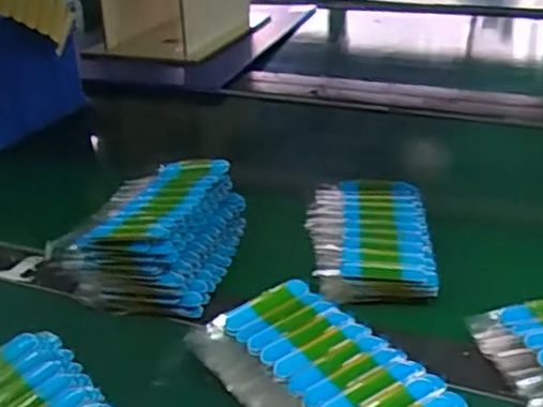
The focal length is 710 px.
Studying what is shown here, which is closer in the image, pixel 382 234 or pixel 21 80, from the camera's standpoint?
pixel 382 234

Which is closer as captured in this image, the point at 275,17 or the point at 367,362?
the point at 367,362

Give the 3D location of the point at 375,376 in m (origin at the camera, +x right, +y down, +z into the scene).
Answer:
(0.058, 0.097, 0.397)

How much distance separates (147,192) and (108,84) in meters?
0.65

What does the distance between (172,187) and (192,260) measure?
0.09 m

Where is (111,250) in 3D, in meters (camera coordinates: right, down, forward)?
(-0.115, 0.034, 0.512)

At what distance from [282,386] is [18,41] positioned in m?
0.55

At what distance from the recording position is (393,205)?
60.6 cm

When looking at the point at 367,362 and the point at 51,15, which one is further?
the point at 51,15

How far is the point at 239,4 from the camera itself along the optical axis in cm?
115.2

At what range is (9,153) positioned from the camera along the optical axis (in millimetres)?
760

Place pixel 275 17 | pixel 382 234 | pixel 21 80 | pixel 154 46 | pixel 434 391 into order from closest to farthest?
pixel 434 391 < pixel 382 234 < pixel 21 80 < pixel 154 46 < pixel 275 17

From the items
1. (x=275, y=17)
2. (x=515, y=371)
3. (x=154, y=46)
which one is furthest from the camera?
(x=275, y=17)

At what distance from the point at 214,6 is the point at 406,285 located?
68.2 centimetres

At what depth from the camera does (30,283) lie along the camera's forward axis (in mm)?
556

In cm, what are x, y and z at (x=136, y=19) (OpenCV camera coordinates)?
(-21.2, -28.9, 111.4)

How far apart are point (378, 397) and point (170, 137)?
38.47 inches

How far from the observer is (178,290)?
1.637 feet

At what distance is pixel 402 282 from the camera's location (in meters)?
0.51

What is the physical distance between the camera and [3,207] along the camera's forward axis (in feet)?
2.48

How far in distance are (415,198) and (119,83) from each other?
725 millimetres

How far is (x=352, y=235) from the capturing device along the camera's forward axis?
0.55 meters

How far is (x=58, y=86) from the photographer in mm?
856
